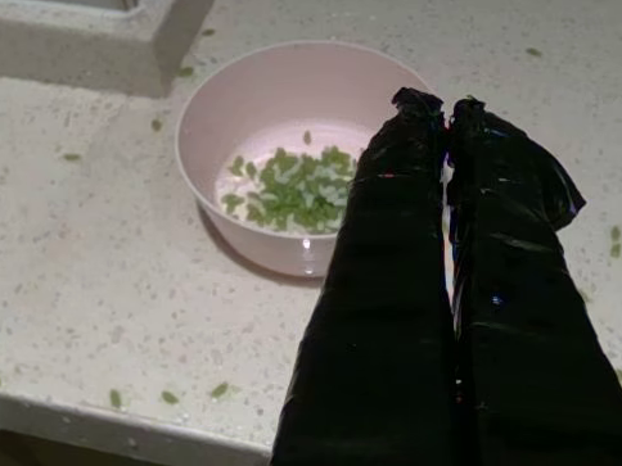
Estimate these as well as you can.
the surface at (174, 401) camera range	34.0cm.
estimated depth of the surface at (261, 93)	40.6cm.
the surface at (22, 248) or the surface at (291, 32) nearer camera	The surface at (22, 248).
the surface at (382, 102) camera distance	40.2cm.
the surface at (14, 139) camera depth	42.8cm.
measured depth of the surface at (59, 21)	42.1cm.
